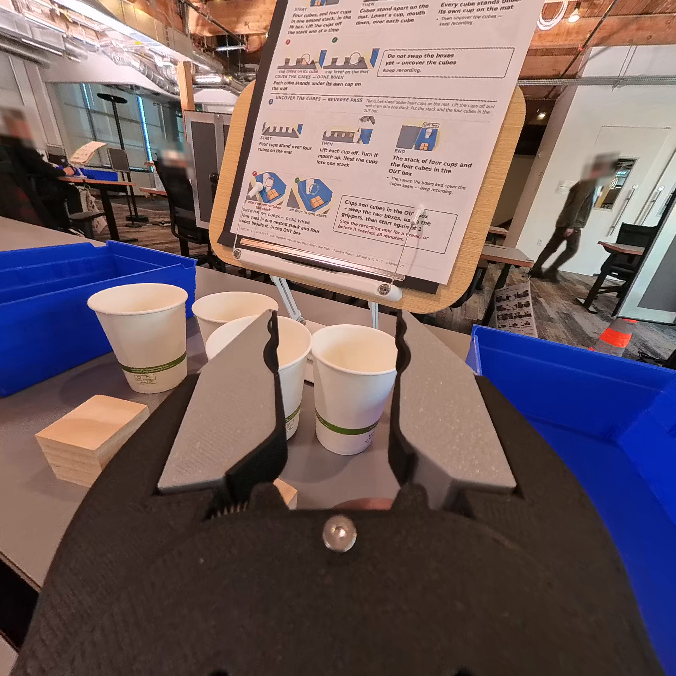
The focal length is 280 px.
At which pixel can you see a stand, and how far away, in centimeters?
(365, 146), 30.9 centimeters

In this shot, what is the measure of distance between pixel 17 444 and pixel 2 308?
0.130 meters

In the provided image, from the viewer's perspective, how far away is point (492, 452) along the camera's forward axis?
6.7 centimetres

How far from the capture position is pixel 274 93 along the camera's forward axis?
34.8 cm

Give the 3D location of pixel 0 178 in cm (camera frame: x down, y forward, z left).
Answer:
(-76.8, 136.5, 162.3)

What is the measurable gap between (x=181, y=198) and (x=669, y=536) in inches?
130.01

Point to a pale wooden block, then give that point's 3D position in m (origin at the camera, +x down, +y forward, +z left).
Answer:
(87,435), at (0.074, 0.216, 0.190)

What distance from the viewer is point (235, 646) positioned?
0.038m

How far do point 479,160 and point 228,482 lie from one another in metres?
0.331

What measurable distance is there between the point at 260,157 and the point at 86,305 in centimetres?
28.0

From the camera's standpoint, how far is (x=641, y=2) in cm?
359.0

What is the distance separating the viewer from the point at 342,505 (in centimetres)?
23.9

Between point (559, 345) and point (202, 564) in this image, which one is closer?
point (202, 564)

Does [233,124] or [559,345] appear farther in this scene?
[233,124]

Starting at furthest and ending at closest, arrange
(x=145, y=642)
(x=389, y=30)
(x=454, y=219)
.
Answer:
(x=389, y=30)
(x=454, y=219)
(x=145, y=642)

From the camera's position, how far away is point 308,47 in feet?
1.092

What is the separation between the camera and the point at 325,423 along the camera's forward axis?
0.271 m

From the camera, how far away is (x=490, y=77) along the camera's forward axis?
0.267 metres

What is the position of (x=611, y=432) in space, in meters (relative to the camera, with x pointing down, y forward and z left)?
(0.114, 0.343, -0.331)
